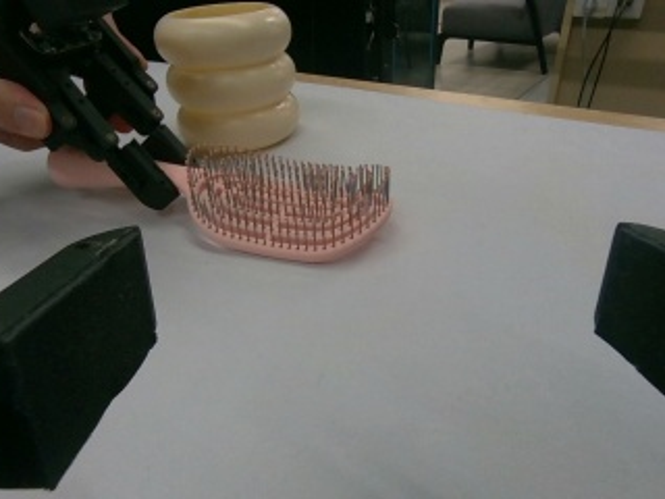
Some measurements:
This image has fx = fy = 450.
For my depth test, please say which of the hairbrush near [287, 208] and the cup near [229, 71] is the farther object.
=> cup
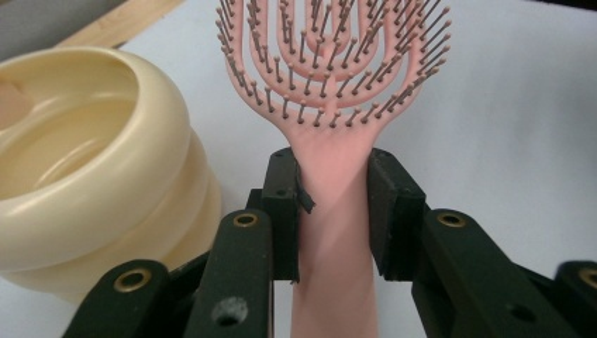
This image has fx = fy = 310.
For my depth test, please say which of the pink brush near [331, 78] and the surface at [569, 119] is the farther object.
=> surface at [569, 119]
